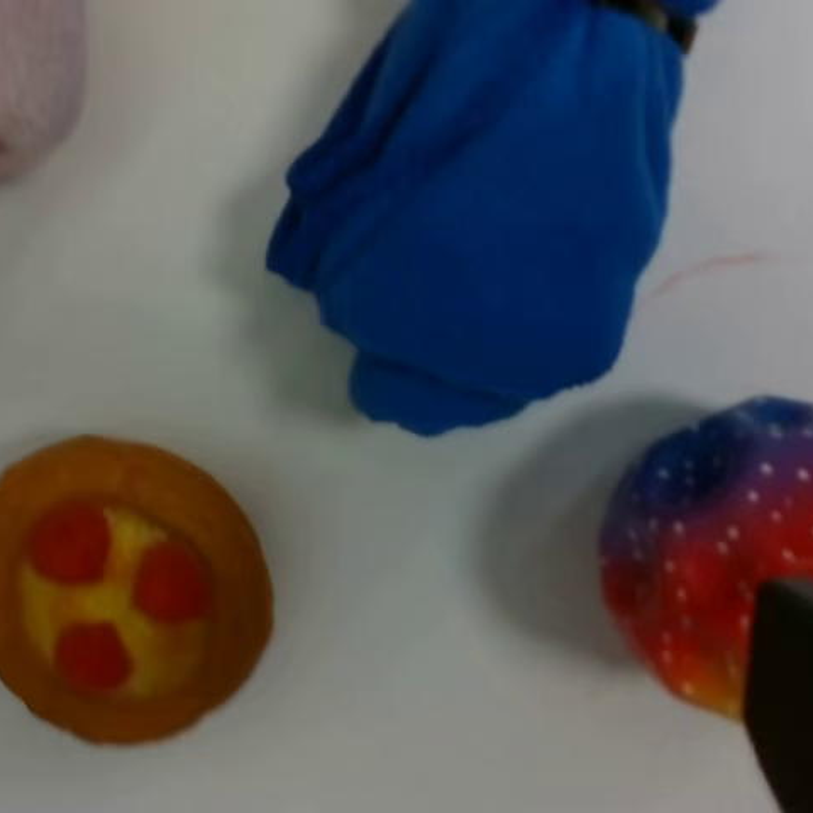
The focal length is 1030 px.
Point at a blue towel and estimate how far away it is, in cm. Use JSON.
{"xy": [500, 219], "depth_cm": 18.4}
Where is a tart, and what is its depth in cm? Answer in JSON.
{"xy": [119, 586], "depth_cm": 23.6}
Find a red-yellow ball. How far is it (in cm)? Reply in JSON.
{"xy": [729, 551], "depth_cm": 19.0}
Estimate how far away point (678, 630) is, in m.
0.197
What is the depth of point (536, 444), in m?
0.250
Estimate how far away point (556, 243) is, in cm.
18.6
